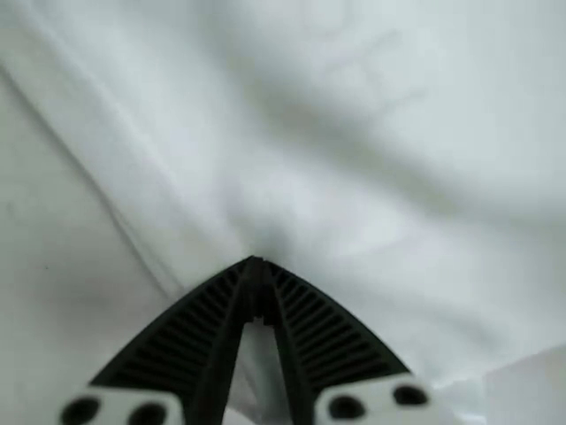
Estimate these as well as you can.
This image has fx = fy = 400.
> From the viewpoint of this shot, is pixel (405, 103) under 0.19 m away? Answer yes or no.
yes
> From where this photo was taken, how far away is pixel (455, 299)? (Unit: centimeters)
Depth: 15.6 cm.
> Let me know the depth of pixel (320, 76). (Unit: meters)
About 0.118 m.
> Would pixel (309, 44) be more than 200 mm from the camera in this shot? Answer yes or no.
no
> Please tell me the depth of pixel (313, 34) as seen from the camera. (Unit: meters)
Close to 0.116 m.
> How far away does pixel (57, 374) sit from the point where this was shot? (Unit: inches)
It's about 5.3 in away.
